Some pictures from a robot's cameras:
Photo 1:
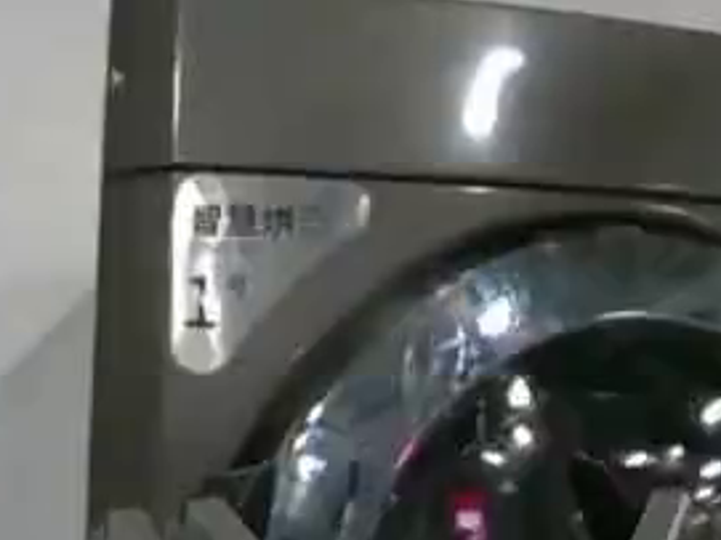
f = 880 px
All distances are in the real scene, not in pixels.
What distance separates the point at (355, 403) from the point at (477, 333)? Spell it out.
eighty-eight millimetres
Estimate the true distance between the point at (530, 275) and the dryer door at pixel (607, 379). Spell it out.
ninety-three millimetres
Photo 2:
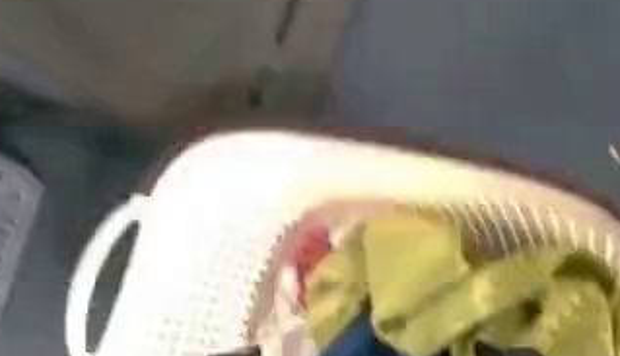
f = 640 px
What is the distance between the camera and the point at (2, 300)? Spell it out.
one thousand forty-eight millimetres
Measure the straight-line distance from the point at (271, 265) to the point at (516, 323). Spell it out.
two hundred sixty-two millimetres
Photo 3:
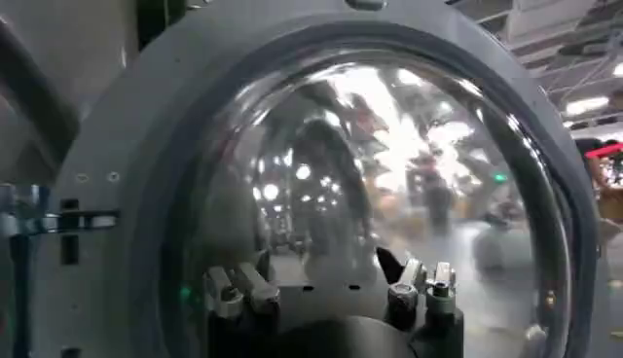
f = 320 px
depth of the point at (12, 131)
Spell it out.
two hundred thirty-seven millimetres
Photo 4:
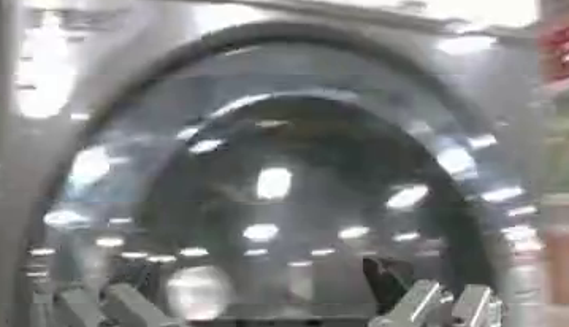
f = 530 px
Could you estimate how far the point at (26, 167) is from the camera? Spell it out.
four hundred fifty-five millimetres
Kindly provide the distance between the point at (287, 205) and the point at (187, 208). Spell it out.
one hundred thirteen millimetres
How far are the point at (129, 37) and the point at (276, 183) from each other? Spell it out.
two hundred fourteen millimetres
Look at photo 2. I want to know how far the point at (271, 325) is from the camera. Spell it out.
six hundred seventy-six millimetres
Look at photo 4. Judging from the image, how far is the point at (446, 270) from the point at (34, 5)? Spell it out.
five hundred twenty millimetres
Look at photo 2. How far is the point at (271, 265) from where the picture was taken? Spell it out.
six hundred eighty-two millimetres
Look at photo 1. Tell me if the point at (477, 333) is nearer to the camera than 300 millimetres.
no
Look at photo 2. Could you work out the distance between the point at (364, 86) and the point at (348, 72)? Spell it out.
thirty-two millimetres
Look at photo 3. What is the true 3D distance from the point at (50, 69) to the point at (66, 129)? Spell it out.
forty-nine millimetres
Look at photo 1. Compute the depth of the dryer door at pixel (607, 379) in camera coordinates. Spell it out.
five hundred eighty-seven millimetres
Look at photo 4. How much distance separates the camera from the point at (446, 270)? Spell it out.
six hundred twenty-two millimetres
